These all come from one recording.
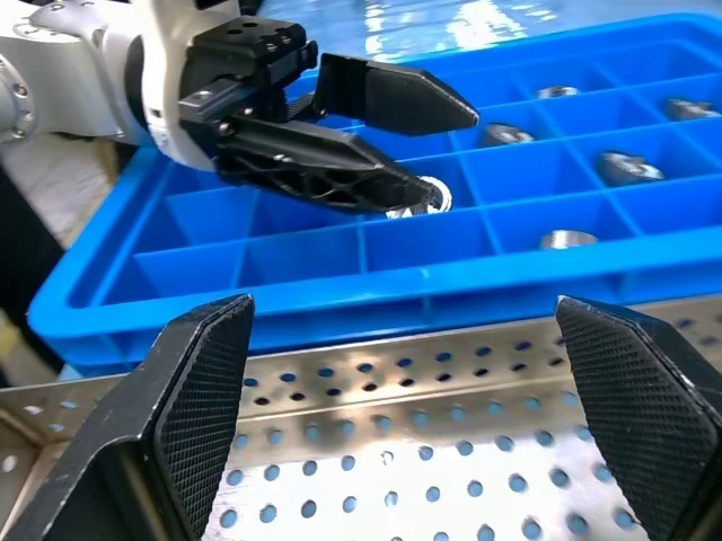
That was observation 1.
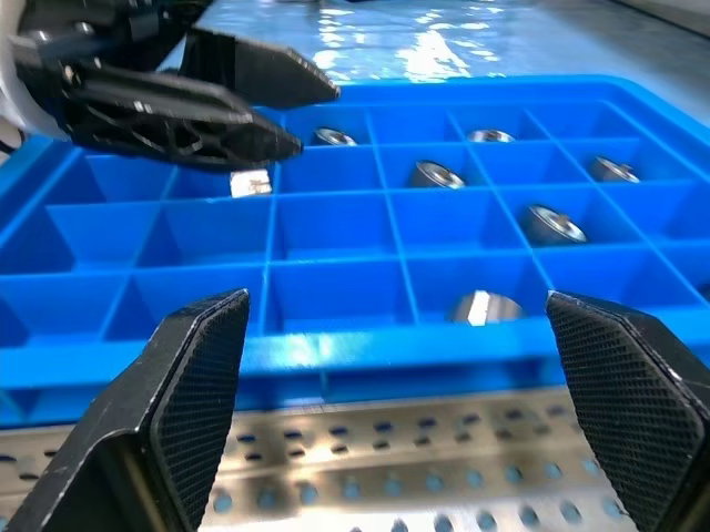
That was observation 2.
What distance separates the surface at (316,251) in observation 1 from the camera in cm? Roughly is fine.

20 cm

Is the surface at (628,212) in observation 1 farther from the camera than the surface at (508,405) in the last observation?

yes

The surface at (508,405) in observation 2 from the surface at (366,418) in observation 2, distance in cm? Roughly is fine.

4 cm

